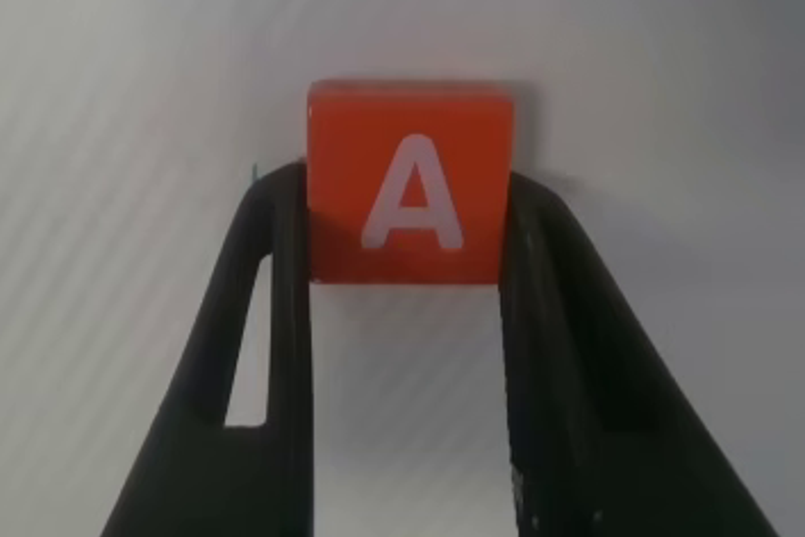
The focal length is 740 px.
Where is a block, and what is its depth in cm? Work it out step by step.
Location: (410, 139)
Opposite edges: (308, 182), (508, 182)
Size in the image = 508 − 308 = 200 px
True size ≈ 3.0 cm
Distance from the camera = focal length × true size / size in the image = 740 × 3.0 / 200 = 11.1 cm
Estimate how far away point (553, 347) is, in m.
0.088
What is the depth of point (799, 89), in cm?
12.1
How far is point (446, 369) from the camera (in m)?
0.138
